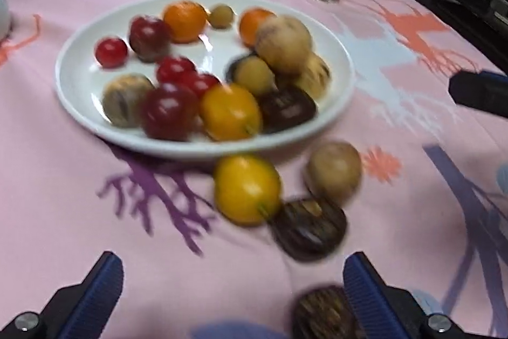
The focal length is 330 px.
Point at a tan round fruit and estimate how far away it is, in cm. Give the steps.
Pixel: (284, 40)
Edges: (256, 32), (309, 55)
Apparent span = √((309 - 256)² + (55 - 32)²) = 58 px
Physical span ≈ 3.9 cm
Distance from the camera = focal length · physical span / apparent span = 330 · 3.9 / 58 = 22.2 cm
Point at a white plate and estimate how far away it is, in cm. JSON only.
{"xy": [80, 80], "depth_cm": 25.4}
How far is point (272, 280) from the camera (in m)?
0.172
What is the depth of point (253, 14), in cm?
29.8
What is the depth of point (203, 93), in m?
0.221
